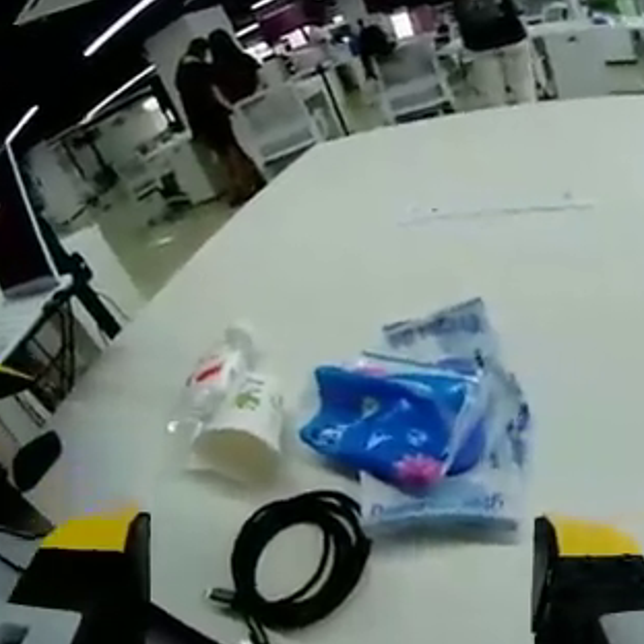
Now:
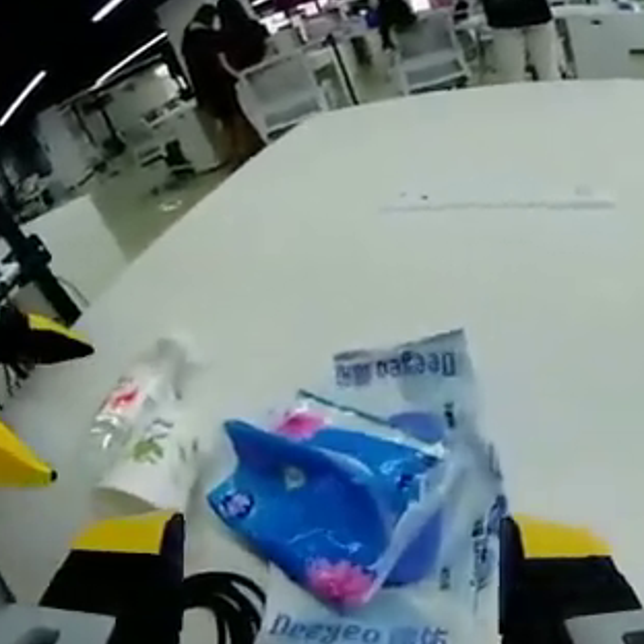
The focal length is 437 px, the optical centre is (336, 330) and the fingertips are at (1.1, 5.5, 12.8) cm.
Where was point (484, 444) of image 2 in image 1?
[507, 374]
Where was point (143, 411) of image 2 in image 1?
[230, 379]
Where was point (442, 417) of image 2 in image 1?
[474, 360]
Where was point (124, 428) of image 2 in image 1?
[217, 392]
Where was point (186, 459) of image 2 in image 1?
[277, 408]
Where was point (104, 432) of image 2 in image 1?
[196, 398]
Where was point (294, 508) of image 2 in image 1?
[373, 429]
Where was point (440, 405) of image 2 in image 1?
[471, 352]
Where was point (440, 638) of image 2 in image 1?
[498, 500]
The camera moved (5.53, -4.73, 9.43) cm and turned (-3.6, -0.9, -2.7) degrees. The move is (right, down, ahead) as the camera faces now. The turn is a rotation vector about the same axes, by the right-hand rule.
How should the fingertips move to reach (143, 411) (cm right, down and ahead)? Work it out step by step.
In image 1: (230, 379)
Lens distortion: too large to triangulate
Estimated depth ≈ 31.6 cm
Right of the camera ≈ -15.2 cm
Down from the camera ≈ 6.4 cm
Offset = (right, down, depth) - fingertips = (-15.2, 6.4, 31.6) - (1.1, 5.5, 12.8) = (-16.3, 0.9, 18.8) cm
Between the fingers? no
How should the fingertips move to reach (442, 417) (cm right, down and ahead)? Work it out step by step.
In image 1: (474, 360)
Lens distortion: small
Corrected for the turn = (474, 360) rotated by (3.6, 0.9, 2.7) degrees = (480, 339)
Disparity in y = 339 - 417 = -78 px
Pixels from centre = 339 - 330 = 9 px
Depth = (focal length × move down - pixels from centre × move ahead) / disparity = (437 × (-4.73) - 9 × 9.43) / (-78) = (-2067.01 - 84.87) / (-78) = -2151.88 / (-78) = 27.6 cm
Right of the camera ≈ 7.0 cm
Down from the camera ≈ 5.8 cm
Offset = (right, down, depth) - fingertips = (7.0, 5.8, 27.6) - (1.1, 5.5, 12.8) = (5.9, 0.3, 14.8) cm
Between the fingers? no
